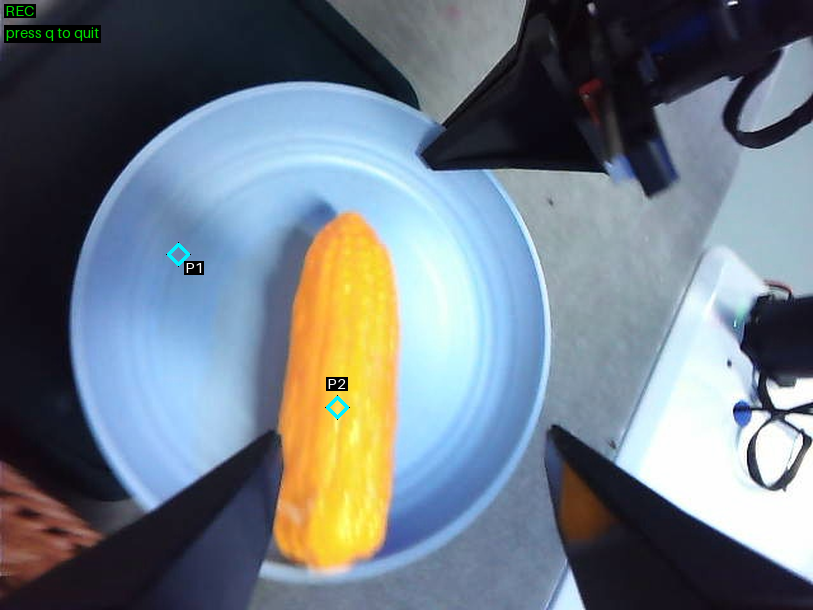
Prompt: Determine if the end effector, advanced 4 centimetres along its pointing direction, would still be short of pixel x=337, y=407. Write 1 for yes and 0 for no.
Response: 1

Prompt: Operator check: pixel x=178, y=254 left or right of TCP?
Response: Left

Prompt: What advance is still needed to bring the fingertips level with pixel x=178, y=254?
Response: 13.4 centimetres

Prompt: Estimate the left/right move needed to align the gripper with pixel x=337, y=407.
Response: Left 3.1 centimetres

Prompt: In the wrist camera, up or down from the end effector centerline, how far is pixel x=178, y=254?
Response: Up 0.5 centimetres

